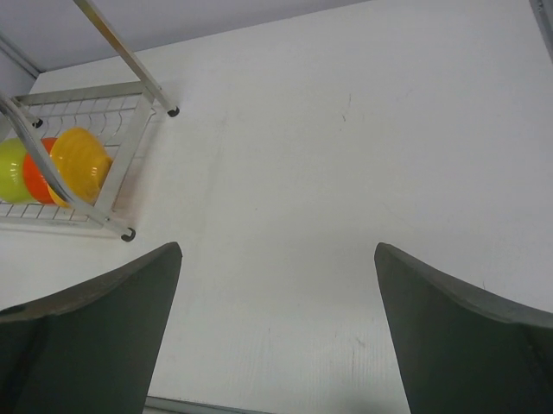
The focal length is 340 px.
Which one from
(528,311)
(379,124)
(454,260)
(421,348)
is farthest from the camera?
(379,124)

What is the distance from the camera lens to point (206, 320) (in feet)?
1.483

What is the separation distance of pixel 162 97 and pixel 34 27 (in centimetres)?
46.2

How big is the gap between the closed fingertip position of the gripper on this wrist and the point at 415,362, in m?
0.070

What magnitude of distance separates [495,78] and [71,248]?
0.739 m

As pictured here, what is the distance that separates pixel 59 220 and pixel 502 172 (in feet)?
2.285

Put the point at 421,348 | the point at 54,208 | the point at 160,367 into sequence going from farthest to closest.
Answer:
the point at 54,208 → the point at 160,367 → the point at 421,348

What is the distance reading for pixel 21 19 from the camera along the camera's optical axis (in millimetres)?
783

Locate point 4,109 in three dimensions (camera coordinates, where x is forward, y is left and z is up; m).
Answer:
(0.369, 0.301, 0.113)

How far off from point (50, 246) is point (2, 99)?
31.9 cm

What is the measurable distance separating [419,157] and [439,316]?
42.3cm

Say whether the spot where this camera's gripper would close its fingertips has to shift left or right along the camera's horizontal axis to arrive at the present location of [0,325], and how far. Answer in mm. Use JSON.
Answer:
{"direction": "left", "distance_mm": 46}

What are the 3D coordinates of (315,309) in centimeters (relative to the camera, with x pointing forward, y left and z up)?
(41.6, -4.7, -12.1)

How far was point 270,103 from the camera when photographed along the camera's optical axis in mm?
602

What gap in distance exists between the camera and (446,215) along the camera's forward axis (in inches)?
16.58

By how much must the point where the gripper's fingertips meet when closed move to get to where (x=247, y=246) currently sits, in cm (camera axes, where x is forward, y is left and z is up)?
(33.3, 4.1, -3.2)

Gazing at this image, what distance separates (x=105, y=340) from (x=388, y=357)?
1.157 feet

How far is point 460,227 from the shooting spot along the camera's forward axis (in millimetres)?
410

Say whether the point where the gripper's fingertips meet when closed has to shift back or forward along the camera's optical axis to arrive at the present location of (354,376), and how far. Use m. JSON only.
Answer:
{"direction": "forward", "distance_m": 0.222}

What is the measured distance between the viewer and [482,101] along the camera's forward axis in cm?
48.2

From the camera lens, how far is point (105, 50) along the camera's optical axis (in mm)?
835

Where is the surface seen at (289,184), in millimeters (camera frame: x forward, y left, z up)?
(509, -17, 41)

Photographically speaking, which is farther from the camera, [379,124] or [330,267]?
[379,124]

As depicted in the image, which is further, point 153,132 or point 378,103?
point 153,132

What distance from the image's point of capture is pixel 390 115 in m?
0.518

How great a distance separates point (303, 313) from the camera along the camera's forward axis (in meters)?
0.417

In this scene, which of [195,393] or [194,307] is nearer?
[195,393]
